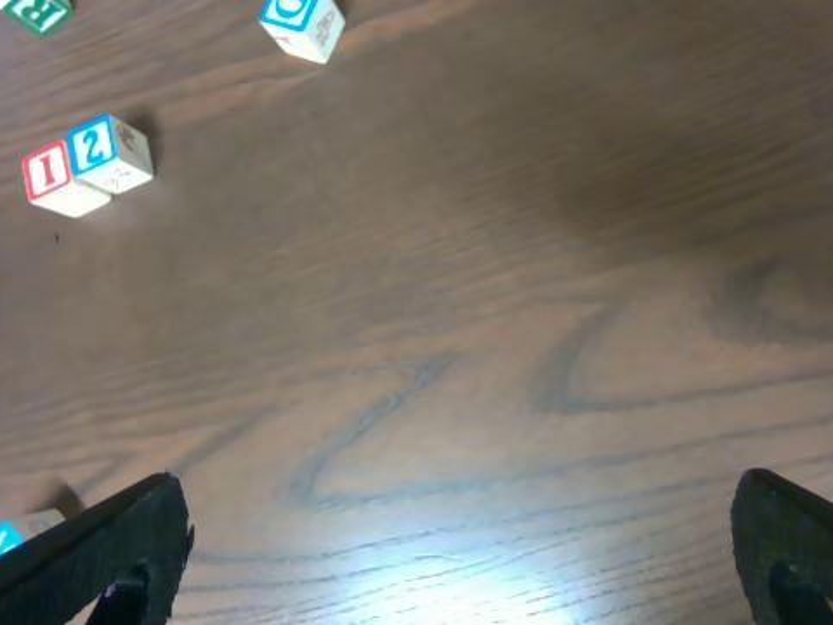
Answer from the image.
Q: The gripper needs to line up with the cube seen at x=111, y=158; what side-to-side move does that take? (in m) A rough figure will do.
A: Close to 0.19 metres left.
Q: Does the hand's line of travel pass the block seen at x=304, y=40 at a distance of 0.05 metres or less?
A: No
Q: Estimate how far from the lens the cube seen at x=111, y=158 is. (in m) A rough figure will do.
A: It's 0.31 metres away.
Q: As seen by the hand camera, should the hand move up or down to line up on the cube seen at x=111, y=158?
A: The answer is up.
Q: How far away from the viewer does the block seen at x=304, y=40 sit? (in m) A rough figure will do.
A: It's about 0.31 metres away.
